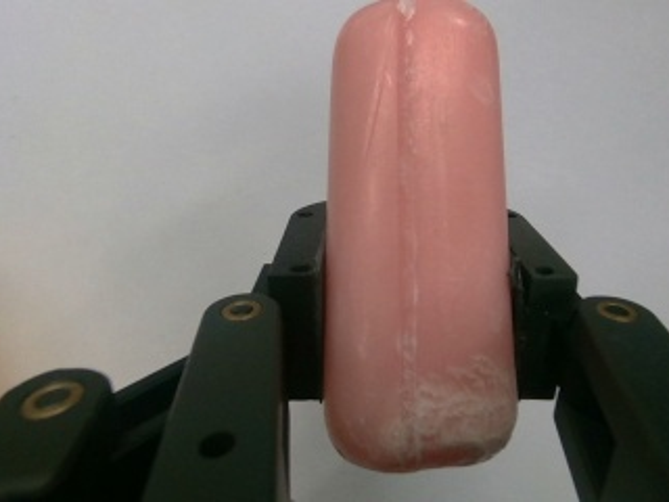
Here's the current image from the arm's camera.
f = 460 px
estimated 3D distance, the spot at (x=609, y=241) to the spot at (x=222, y=341) (cm): 19.1
estimated 3D distance, the spot at (x=454, y=429) to the spot at (x=404, y=193) (cm): 4.0
estimated 3D distance, the spot at (x=345, y=327) to the spot at (x=166, y=243) (cm): 14.3
further back: the spot at (x=166, y=243) or the spot at (x=454, y=429): spot at (x=166, y=243)
the spot at (x=222, y=341) distance from lens (cm): 7.0
the spot at (x=404, y=193) depth from viewpoint (cm): 7.7
